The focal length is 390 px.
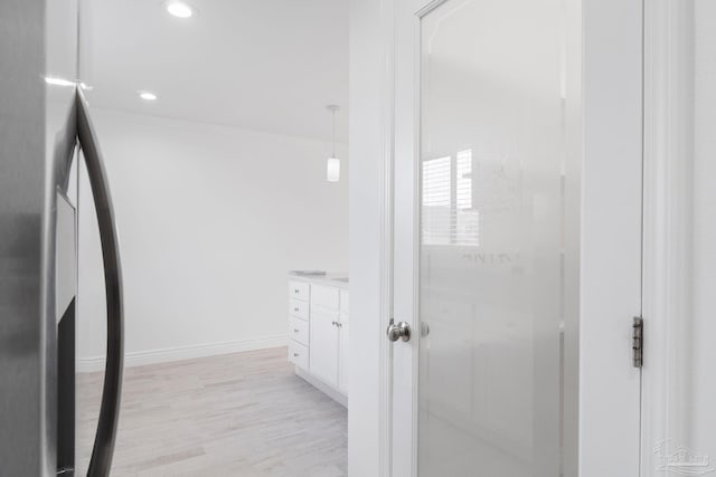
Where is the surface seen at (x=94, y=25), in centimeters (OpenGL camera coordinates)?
(-151, 122, -225)

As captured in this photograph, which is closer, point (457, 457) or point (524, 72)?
point (524, 72)

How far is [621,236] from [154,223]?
165 inches

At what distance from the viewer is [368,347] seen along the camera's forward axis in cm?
155

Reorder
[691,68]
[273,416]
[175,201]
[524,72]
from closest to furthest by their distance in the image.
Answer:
[691,68] < [524,72] < [273,416] < [175,201]

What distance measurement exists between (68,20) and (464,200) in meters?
0.98

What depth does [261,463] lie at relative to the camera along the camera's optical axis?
216 centimetres

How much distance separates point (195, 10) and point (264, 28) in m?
0.38

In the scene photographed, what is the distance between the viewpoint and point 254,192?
4.63 m

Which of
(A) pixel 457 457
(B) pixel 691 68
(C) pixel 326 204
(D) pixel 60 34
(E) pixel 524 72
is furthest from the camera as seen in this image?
(C) pixel 326 204

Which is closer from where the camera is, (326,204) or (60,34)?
(60,34)

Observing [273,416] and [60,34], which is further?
[273,416]

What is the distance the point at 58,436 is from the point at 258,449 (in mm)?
2246

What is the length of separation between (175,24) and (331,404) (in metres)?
2.75

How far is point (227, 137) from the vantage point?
445cm

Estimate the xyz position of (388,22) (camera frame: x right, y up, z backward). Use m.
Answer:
(0.11, 0.79, -1.44)

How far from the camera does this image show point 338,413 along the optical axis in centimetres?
283

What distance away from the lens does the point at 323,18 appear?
2.22m

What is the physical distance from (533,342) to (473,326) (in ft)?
0.65

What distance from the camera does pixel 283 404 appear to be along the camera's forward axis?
297cm

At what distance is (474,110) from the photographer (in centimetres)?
112

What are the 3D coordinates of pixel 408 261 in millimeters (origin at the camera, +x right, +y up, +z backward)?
(174, -80, -1342)

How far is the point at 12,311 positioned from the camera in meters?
0.21
